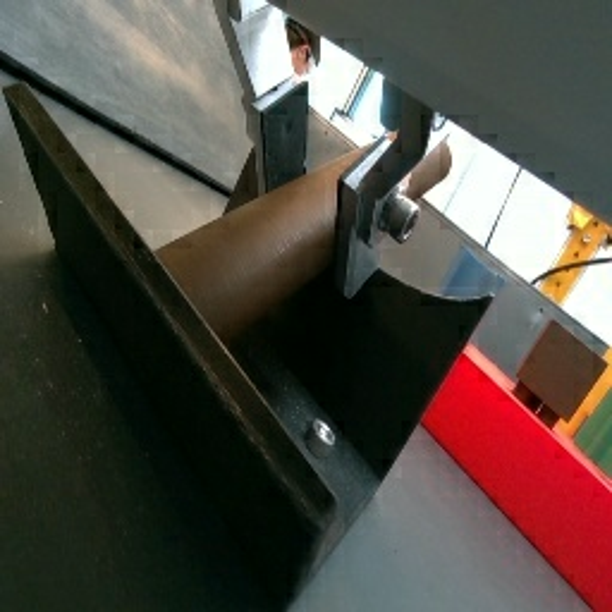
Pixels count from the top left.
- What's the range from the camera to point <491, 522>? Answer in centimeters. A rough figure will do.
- 22 centimeters
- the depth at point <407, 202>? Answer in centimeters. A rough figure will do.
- 12 centimeters
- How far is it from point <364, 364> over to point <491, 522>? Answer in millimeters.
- 134 millimeters
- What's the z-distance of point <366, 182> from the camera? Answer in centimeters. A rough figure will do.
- 11 centimeters
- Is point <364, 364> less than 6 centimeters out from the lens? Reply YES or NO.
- NO
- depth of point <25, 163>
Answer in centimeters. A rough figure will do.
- 17 centimeters
